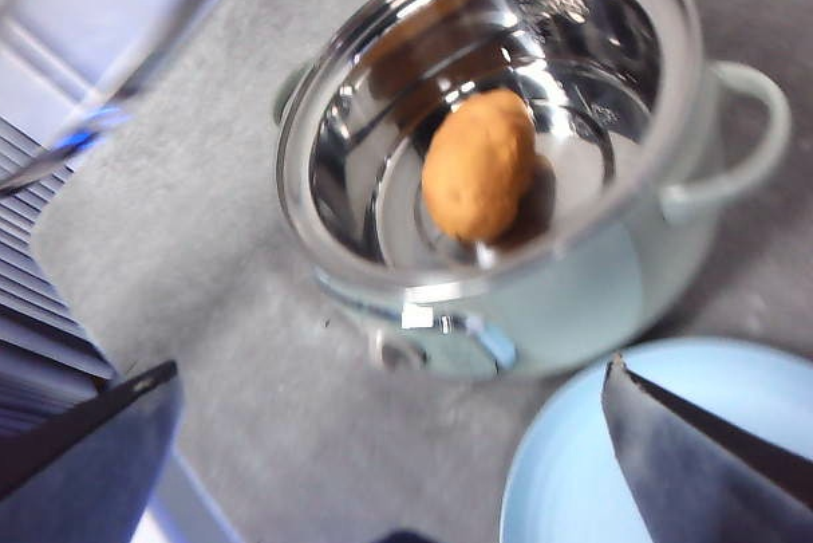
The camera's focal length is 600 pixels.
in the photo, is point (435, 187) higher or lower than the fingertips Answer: higher
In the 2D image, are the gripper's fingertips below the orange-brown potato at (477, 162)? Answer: yes
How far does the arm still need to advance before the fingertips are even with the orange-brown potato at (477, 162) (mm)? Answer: 225
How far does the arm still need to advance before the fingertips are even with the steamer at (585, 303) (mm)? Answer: 149
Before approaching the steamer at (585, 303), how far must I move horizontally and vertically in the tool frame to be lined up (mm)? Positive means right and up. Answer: 92, -52
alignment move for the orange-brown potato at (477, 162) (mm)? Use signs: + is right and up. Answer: 47, 0
